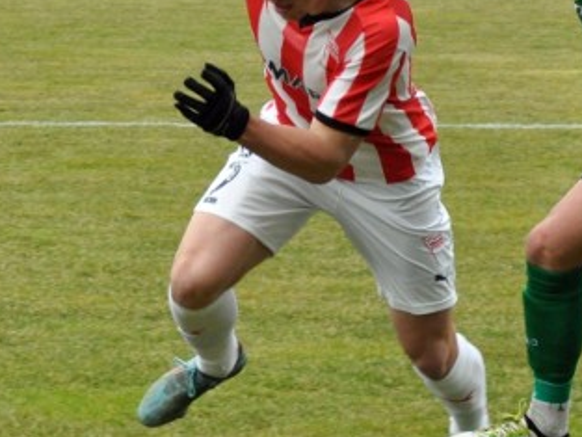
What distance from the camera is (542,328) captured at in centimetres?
547

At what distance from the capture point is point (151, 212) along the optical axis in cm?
883

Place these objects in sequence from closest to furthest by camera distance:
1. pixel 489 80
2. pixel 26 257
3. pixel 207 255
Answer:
pixel 207 255 < pixel 26 257 < pixel 489 80

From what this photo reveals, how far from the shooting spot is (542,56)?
44.7ft

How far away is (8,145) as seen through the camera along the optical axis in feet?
33.8

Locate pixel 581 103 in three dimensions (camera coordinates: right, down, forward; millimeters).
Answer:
(1604, -637, 11754)

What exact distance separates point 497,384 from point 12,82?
21.0 ft

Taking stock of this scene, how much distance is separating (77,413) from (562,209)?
156 cm

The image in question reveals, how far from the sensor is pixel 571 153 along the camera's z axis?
10.2 m

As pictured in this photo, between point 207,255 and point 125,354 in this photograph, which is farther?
point 125,354

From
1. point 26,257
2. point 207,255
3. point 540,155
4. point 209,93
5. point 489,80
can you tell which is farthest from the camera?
point 489,80

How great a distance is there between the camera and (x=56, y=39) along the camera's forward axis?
14.2 m

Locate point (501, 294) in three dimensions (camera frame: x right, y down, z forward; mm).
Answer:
(748, 271, 7578)

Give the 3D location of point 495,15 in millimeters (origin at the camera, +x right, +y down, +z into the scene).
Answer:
(1525, -1511, 15850)

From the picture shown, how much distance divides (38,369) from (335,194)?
142cm

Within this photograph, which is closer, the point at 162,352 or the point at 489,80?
the point at 162,352

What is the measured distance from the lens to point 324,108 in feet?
16.9

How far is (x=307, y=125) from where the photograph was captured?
5.59 m

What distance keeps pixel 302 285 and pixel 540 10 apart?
8953 mm

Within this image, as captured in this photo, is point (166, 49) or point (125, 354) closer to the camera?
point (125, 354)

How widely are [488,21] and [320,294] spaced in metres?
8.22

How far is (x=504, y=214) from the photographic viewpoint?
891 centimetres

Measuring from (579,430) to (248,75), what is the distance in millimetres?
6731
